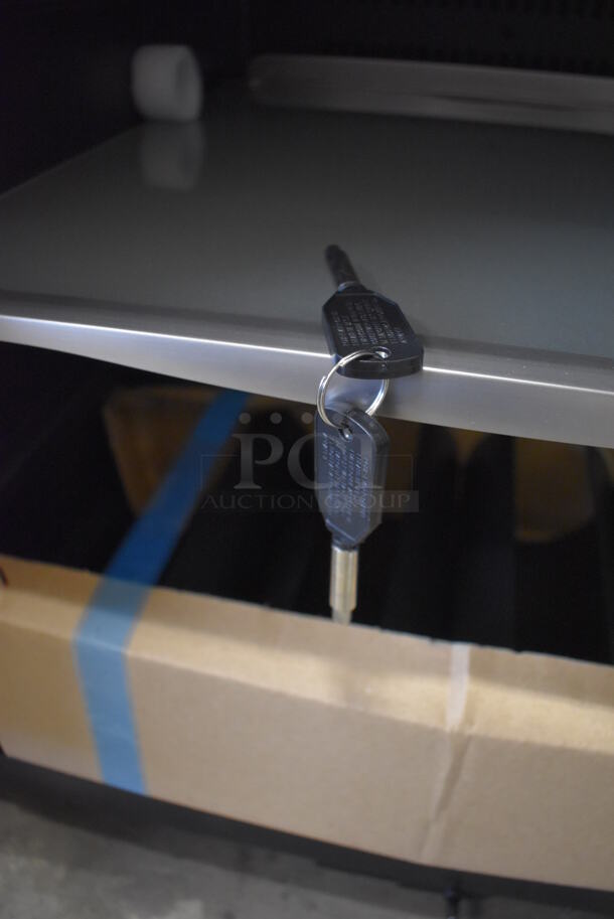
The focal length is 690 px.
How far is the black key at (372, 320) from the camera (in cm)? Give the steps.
Endpoints: (328, 246), (392, 380)
Real size: about 4.6 cm
Apparent size = sqrt((392 - 328)^2 + (380 - 246)^2) = 148 px
Distance from the camera = focal length * real size / apparent size = 690 * 4.6 / 148 = 21.4 cm
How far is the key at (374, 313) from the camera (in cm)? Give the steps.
Endpoints: (327, 246), (393, 379)
Real size: about 4.6 cm
Apparent size = sqrt((393 - 327)^2 + (379 - 246)^2) = 148 px
Distance from the camera = focal length * real size / apparent size = 690 * 4.6 / 148 = 21.4 cm
